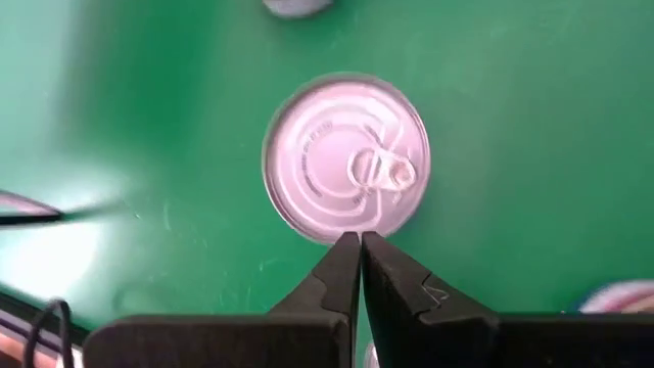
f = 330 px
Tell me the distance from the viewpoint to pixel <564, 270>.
Estimated at 19.3 centimetres.
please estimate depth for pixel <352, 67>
Looks like 23.0 centimetres.
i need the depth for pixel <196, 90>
I'd say 26.1 centimetres.
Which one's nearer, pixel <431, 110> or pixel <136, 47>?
Pixel <431, 110> is closest.
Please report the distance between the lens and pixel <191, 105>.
Pixel <191, 105> sits about 26.2 centimetres away.
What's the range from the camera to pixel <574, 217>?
It's roughly 19.3 centimetres from the lens.
